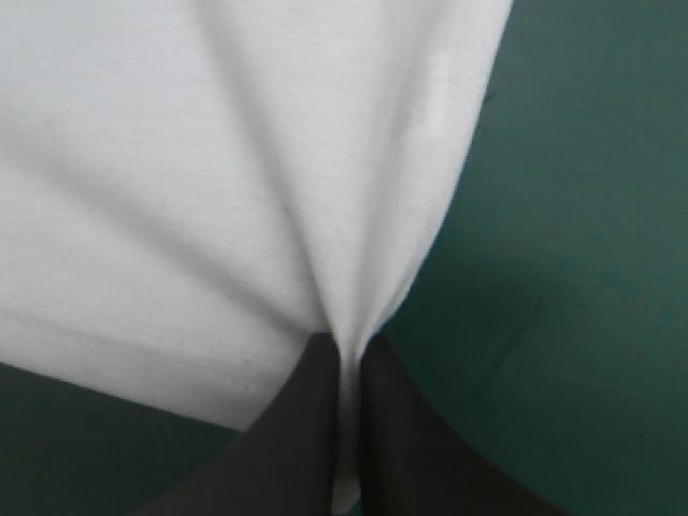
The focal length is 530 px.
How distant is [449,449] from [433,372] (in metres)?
0.087

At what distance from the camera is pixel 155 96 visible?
15.3cm

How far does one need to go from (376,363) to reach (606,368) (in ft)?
0.285

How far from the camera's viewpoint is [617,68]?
0.149 metres

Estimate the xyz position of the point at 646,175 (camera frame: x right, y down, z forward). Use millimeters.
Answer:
(85, -16, 150)

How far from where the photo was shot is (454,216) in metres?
0.156

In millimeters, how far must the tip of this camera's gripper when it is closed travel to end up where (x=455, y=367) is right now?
50

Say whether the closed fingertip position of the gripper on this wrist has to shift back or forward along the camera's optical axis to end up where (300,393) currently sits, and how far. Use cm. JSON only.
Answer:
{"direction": "back", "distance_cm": 3.2}

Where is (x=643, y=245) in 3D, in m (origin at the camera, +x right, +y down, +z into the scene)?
(0.084, 0.003, 0.149)

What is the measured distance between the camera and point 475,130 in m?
0.154

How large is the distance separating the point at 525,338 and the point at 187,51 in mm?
128

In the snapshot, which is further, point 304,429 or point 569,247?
point 569,247

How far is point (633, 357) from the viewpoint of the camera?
0.152 m

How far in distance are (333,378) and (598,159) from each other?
10.2cm

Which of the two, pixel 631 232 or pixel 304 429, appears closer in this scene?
pixel 304 429

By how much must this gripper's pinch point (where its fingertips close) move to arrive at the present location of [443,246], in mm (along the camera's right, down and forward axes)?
(28, -28, 34)

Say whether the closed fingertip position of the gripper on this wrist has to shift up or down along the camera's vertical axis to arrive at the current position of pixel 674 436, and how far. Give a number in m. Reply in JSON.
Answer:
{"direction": "down", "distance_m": 0.026}

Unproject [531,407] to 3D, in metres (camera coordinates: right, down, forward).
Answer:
(0.056, 0.052, 0.158)

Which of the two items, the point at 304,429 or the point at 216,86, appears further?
the point at 216,86

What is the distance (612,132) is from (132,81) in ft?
0.449

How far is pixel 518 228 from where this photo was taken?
6.08 inches

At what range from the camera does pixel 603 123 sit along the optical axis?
5.92 inches

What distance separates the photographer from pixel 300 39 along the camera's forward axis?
0.151 meters

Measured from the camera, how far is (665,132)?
0.487ft
